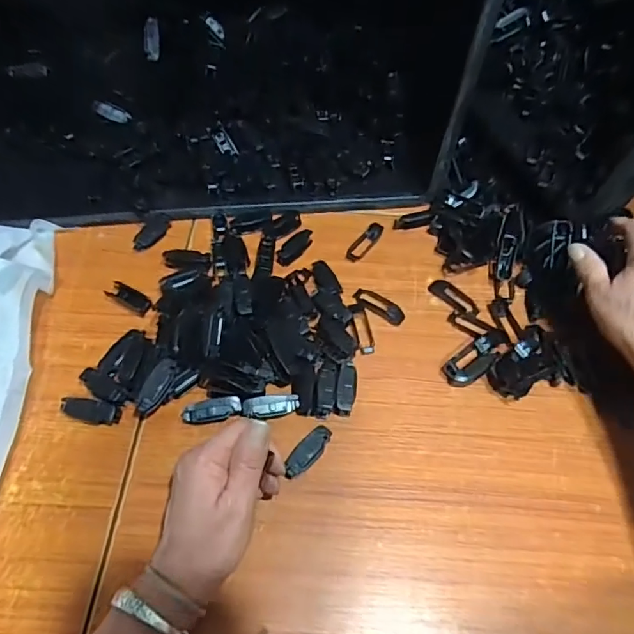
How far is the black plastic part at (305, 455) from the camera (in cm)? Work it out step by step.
Opposite edges: (329, 429), (284, 476)
Physical span: about 5.4 cm
Span in the image = sqrt((329 - 284)^2 + (476 - 429)^2) = 65 px
Focal length: about 480 px
Distance = focal length * physical span / span in the image = 480 * 5.4 / 65 = 39.9 cm
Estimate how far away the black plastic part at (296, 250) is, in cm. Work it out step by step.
Opposite edges: (278, 263), (312, 231)
Physical span: about 5.1 cm
Span in the image = sqrt((312 - 278)^2 + (263 - 231)^2) = 47 px
Distance = focal length * physical span / span in the image = 480 * 5.1 / 47 = 52.1 cm
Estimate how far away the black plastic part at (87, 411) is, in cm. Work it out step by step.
Opposite edges: (60, 405), (121, 416)
Physical span: about 5.3 cm
Span in the image = sqrt((121 - 60)^2 + (416 - 405)^2) = 62 px
Distance = focal length * physical span / span in the image = 480 * 5.3 / 62 = 41.0 cm
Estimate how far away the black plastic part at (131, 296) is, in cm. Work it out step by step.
Opposite edges: (112, 285), (151, 309)
Physical span: about 4.5 cm
Span in the image = sqrt((151 - 112)^2 + (309 - 285)^2) = 46 px
Distance = focal length * physical span / span in the image = 480 * 4.5 / 46 = 47.0 cm
